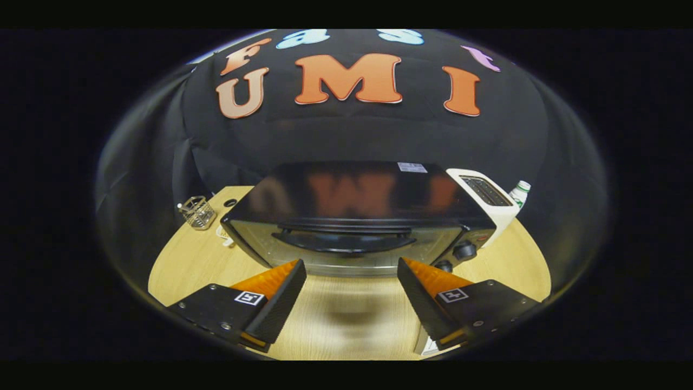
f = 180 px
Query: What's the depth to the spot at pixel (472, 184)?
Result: 34.6 cm
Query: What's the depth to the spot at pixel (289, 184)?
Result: 25.6 cm
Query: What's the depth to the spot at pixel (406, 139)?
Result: 60.0 cm
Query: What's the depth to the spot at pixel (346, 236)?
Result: 18.3 cm
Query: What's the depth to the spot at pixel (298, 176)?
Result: 27.9 cm
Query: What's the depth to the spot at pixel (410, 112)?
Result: 53.4 cm
